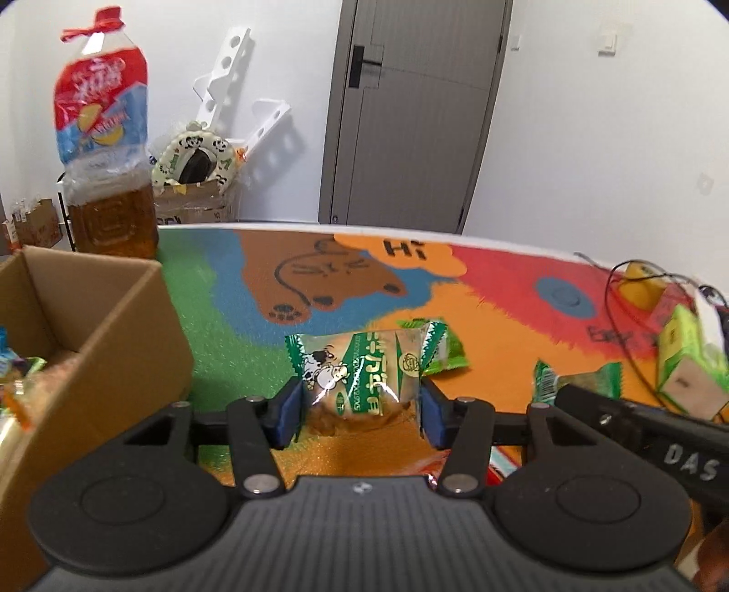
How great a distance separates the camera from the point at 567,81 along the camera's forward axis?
934mm

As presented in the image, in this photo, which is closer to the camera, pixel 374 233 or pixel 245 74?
pixel 374 233

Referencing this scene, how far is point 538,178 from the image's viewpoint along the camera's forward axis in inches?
48.35

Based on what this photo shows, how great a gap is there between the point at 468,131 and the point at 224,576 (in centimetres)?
197.3

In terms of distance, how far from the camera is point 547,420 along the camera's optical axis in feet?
0.281

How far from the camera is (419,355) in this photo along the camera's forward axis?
148 mm

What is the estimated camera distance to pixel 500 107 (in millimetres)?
1471

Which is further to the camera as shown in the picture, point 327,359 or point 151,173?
point 151,173

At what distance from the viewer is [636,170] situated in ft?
2.308

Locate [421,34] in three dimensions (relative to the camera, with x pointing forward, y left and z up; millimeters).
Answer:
(1291, -304, 1357)

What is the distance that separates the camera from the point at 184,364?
0.182 m

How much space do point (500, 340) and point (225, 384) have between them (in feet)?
0.790

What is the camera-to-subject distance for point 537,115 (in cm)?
117.3

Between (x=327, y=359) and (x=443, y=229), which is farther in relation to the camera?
(x=443, y=229)

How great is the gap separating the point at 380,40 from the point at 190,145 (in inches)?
40.99

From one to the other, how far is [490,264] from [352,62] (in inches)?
59.18

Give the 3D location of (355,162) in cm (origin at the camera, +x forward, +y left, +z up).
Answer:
(170.6, 3.1, 75.8)
